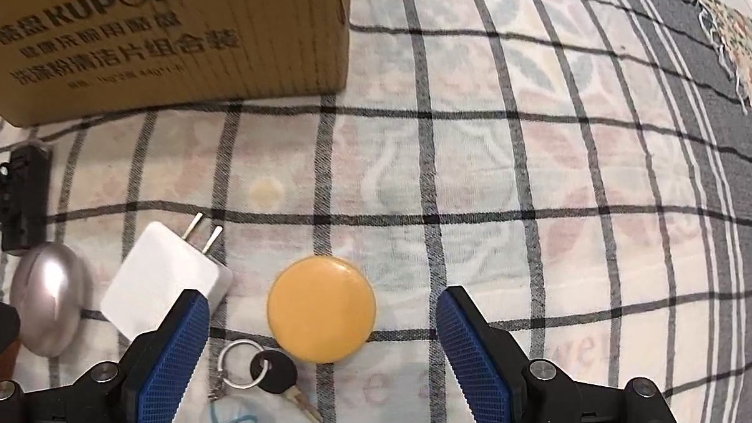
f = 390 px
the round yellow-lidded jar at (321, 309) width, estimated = 40 mm
